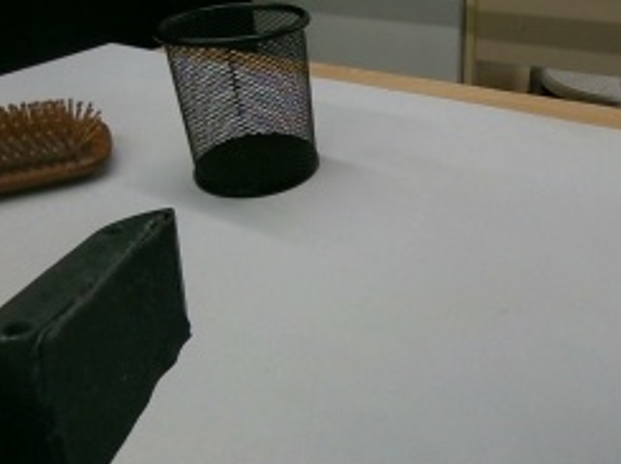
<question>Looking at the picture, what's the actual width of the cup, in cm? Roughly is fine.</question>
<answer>7</answer>
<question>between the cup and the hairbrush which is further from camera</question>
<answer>hairbrush</answer>
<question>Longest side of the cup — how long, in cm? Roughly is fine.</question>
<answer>12</answer>
